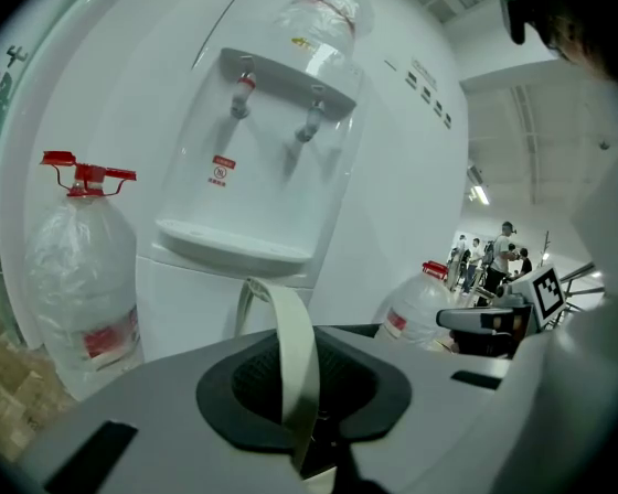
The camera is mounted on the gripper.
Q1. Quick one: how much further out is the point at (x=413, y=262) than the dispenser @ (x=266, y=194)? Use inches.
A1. 22.2

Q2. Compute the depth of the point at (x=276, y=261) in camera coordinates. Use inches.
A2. 9.3

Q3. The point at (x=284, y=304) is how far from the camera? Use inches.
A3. 3.7

